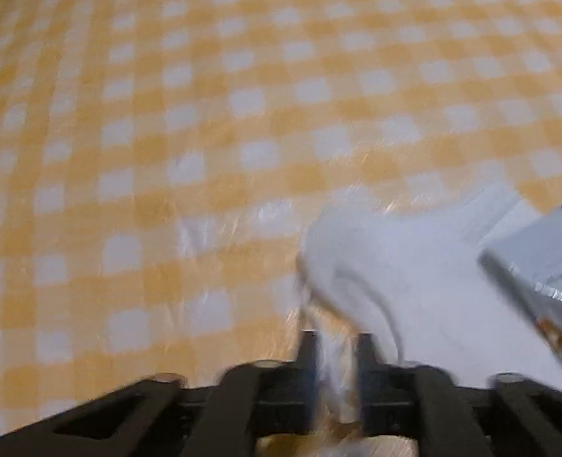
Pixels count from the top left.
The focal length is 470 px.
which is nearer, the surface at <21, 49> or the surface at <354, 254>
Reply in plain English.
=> Comparing the surface at <21, 49> with the surface at <354, 254>, the nearer to the camera is the surface at <354, 254>.
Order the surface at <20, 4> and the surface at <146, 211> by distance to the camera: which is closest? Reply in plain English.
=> Of the two, the surface at <20, 4> and the surface at <146, 211>, the one nearest the camera is the surface at <146, 211>.
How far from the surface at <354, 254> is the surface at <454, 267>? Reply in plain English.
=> A straight line from the surface at <454, 267> to the surface at <354, 254> would be 45 millimeters long.
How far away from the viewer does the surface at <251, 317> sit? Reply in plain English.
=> The surface at <251, 317> has a depth from the camera of 204 millimeters.
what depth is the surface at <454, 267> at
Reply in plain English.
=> Measured from the camera, the surface at <454, 267> is 197 millimeters away.
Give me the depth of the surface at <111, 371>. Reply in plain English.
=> The z-distance from the camera to the surface at <111, 371> is 194 millimeters.
